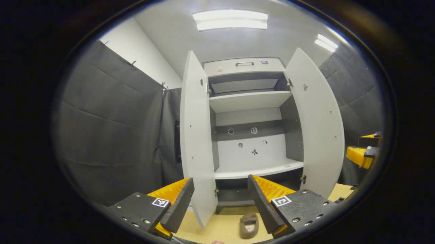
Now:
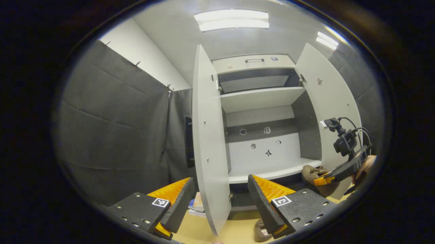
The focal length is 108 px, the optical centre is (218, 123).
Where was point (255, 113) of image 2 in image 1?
[243, 114]
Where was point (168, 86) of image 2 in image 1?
[162, 84]
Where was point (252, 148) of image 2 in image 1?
[239, 147]
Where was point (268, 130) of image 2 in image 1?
[255, 130]
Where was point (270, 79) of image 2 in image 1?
[259, 81]
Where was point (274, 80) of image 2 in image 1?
[263, 83]
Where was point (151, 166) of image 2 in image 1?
[144, 162]
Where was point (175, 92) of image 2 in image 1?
[169, 90]
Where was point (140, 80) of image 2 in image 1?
[135, 79]
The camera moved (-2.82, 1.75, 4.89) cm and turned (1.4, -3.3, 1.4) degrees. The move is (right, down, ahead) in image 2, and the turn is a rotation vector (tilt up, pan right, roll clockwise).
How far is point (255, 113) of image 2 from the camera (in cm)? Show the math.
Same point in image 1: (243, 114)
Lens distortion: small
Corrected for the turn = (243, 114) rotated by (-1.4, 3.3, -1.4) degrees = (249, 116)
Disparity in x = 249 - 255 = -6 px, too small to triangulate
Depth ≈ 72.9 cm
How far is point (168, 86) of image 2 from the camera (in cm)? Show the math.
Same point in image 1: (162, 84)
Lens distortion: too large to triangulate
Depth ≈ 145.2 cm
